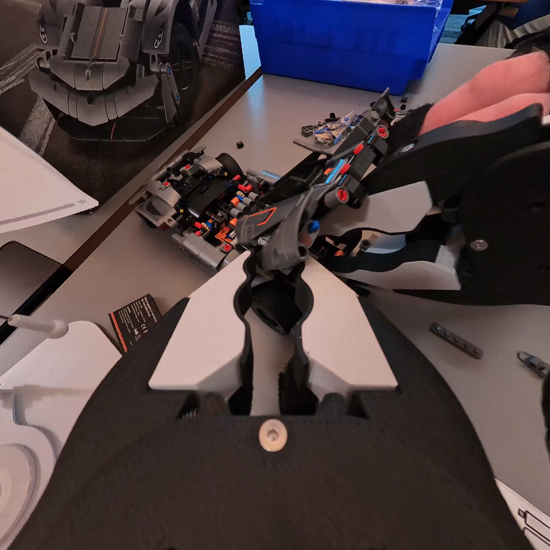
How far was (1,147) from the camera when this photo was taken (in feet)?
0.417

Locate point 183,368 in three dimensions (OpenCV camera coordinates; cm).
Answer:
(-2.7, 2.7, 6.7)

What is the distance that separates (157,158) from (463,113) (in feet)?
1.211

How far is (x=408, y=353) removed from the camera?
0.071 meters

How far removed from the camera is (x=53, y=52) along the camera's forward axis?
21.3 cm

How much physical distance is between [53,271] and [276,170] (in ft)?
0.965

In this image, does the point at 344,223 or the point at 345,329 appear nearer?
the point at 345,329

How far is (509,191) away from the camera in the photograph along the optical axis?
0.082m

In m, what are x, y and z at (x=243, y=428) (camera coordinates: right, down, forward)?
(-0.007, 0.033, 0.050)

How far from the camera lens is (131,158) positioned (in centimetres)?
31.4

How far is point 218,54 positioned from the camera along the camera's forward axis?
0.368m

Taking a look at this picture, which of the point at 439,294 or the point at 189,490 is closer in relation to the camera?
the point at 189,490

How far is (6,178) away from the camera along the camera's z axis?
0.117 m

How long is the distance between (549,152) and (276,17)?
18.86 inches

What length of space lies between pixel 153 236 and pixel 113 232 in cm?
5.3

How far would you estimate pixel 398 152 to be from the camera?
99 millimetres

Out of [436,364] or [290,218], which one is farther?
[436,364]
